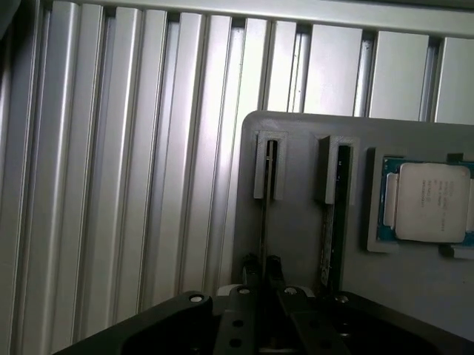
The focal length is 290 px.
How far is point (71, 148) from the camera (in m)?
0.181
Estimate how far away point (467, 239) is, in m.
0.159
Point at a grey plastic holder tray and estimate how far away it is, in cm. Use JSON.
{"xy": [422, 280], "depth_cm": 16.9}
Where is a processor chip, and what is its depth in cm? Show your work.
Location: (433, 190)
Endpoints: (429, 242), (435, 164)
Apparent span = sqrt((435 - 429)**2 + (242 - 164)**2) = 78 px
Real span ~ 4.2 cm
Depth = focal length * real span / apparent span = 290 * 4.2 / 78 = 15.6 cm
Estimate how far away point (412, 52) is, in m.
0.173
